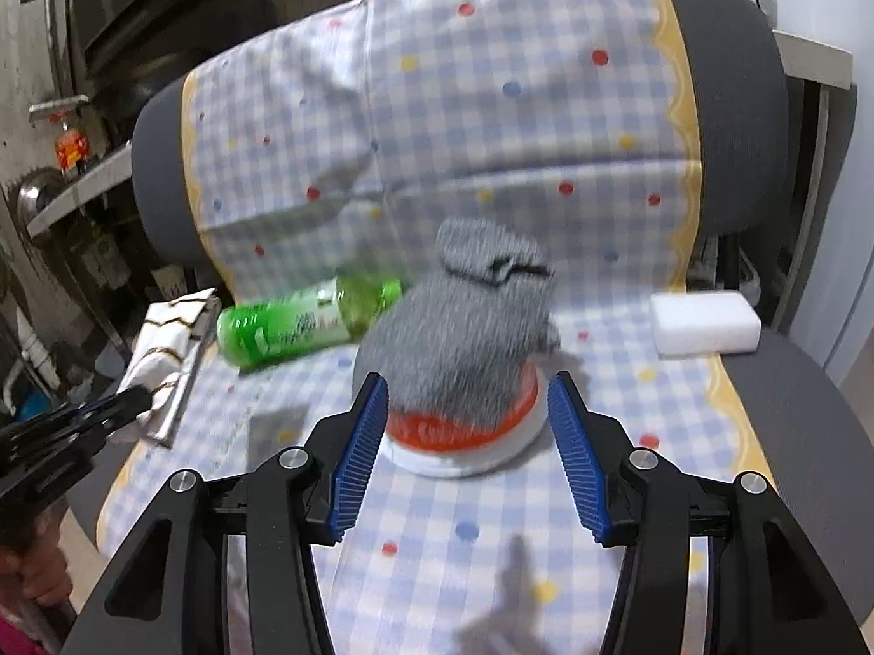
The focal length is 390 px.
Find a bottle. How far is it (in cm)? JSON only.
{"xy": [332, 312], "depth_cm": 37.4}
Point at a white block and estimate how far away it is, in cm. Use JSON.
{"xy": [692, 324], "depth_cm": 30.5}
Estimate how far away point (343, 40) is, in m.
0.32
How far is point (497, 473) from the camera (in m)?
0.25
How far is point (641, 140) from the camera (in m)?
0.30
